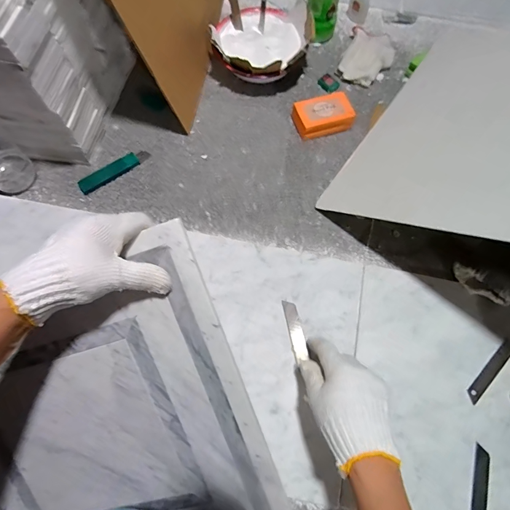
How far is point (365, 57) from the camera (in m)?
0.641
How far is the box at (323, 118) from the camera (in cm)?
59.5
